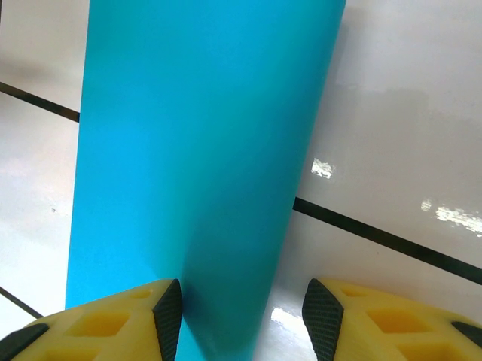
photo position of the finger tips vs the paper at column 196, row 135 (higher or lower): lower
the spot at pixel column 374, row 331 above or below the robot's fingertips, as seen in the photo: below
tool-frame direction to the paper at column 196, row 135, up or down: up
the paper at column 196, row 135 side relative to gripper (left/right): left
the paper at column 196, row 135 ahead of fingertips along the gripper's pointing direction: 0.020 metres
